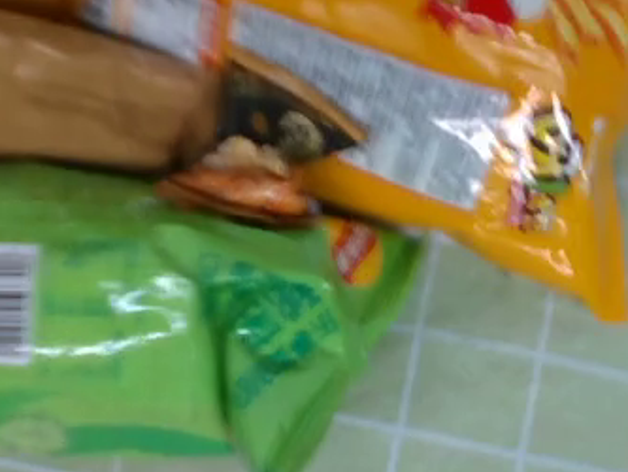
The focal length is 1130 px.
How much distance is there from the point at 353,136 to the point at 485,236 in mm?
61

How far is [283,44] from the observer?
40.9 centimetres

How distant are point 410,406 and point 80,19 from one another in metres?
0.18

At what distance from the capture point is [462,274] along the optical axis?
1.471ft

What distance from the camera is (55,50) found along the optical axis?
39.5 centimetres

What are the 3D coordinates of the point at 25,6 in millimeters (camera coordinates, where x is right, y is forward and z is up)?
(-98, 410, 78)

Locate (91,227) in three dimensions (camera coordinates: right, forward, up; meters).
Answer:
(-0.069, 0.362, 0.002)

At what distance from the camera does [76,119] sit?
39.9cm

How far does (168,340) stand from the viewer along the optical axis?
349 mm

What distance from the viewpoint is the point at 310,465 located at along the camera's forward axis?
0.42 m

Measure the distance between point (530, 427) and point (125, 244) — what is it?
177 millimetres

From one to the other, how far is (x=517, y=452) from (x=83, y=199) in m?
0.19

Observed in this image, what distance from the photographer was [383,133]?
0.41m

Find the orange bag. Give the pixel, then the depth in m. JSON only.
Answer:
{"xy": [434, 40], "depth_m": 0.403}

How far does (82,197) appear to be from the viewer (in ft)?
1.25
